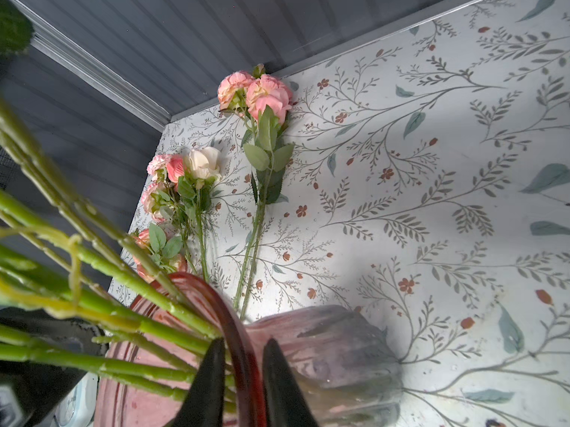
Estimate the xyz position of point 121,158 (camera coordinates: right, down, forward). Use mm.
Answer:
(-458, -144, 637)

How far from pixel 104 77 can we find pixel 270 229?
0.596 meters

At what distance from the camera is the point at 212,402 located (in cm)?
6.1

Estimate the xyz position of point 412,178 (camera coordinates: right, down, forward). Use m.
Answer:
(0.130, -0.034, 0.288)

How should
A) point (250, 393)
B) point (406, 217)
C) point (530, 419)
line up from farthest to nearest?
point (406, 217)
point (530, 419)
point (250, 393)

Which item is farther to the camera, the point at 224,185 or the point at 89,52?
the point at 89,52

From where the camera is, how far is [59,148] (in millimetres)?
517

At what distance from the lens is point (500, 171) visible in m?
0.253

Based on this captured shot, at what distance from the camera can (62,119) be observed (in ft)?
1.705

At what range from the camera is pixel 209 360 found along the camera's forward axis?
0.074 m

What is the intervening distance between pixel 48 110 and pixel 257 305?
629 millimetres

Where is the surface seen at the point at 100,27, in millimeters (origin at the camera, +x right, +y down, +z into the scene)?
(-380, -362, 460)

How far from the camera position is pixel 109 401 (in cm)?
11.2

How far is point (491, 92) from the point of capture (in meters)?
0.276

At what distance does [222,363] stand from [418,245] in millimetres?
238

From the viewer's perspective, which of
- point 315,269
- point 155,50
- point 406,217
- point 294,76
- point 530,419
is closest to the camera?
point 530,419

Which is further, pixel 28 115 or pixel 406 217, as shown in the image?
pixel 28 115

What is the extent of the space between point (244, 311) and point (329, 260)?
0.135m

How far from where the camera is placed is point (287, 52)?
46.4 cm

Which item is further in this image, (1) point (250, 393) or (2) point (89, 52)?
(2) point (89, 52)

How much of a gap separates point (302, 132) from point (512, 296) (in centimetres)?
28.4

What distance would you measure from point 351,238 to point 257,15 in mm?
367

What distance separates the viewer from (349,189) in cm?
32.1
